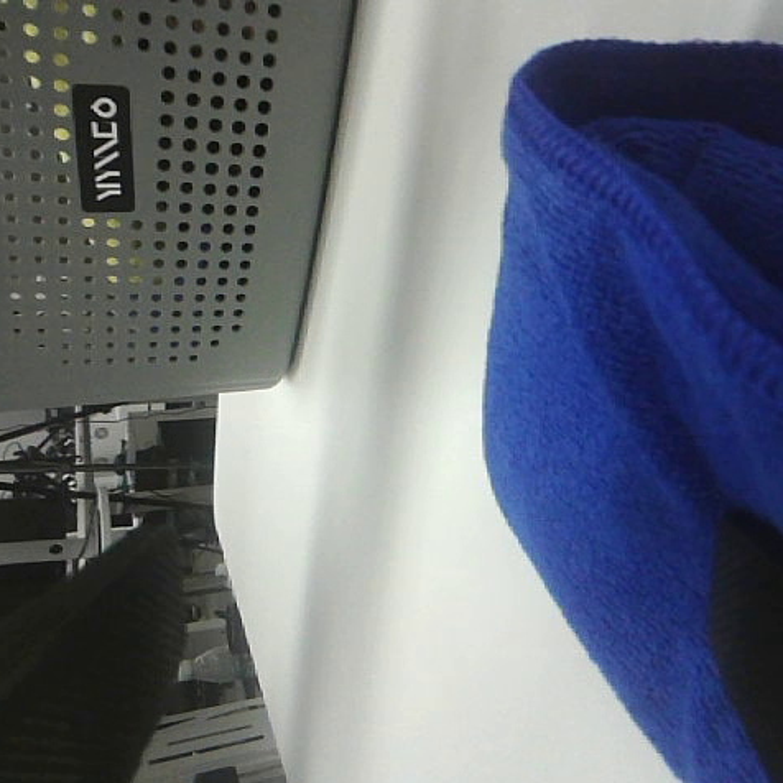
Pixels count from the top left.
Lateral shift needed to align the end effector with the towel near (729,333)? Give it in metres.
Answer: right: 0.035 m
